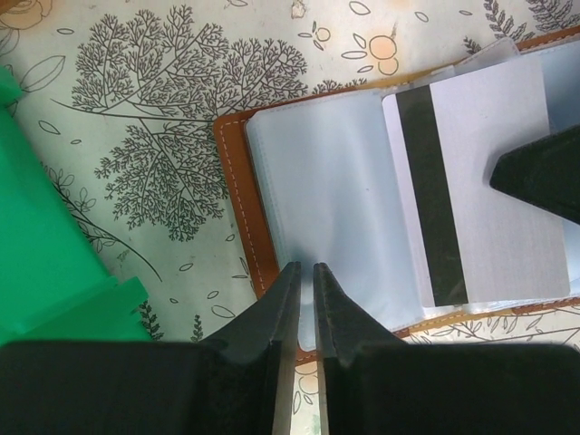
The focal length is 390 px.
The spot at (548, 268) has a depth from the camera of 13.2 centimeters.
The z-distance from the camera to the spot at (406, 314) is 15.3 centimeters.
The real-world distance between the spot at (349, 87) and the spot at (22, 309) is approximately 12.9 centimeters.
Straight-line distance, the spot at (406, 314) to the spot at (245, 30): 12.9 centimeters.
Looking through the camera, the spot at (14, 125) is about 15.1 centimeters away.
The photo places the spot at (22, 309) at a depth of 9.7 centimeters.
From the viewpoint of this photo, the spot at (349, 87) is 15.5 centimeters away.
